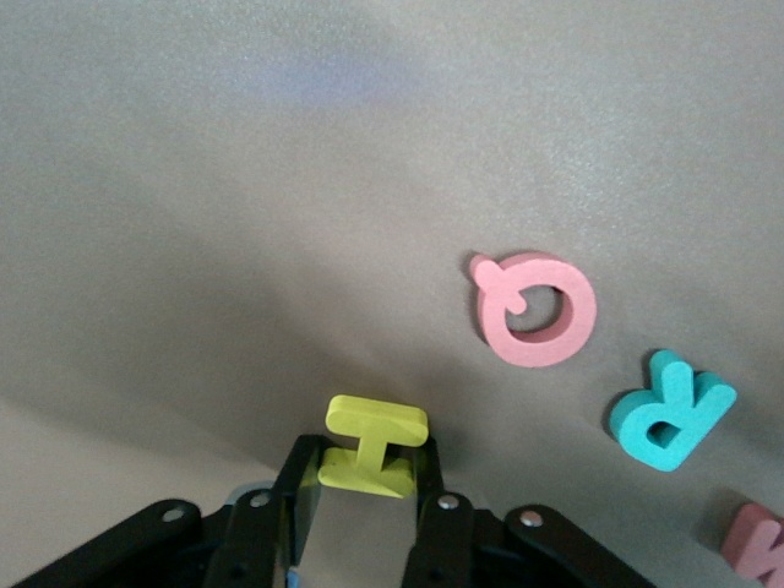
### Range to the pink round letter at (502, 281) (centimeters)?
13.0 cm

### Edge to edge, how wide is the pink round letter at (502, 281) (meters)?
0.033 m

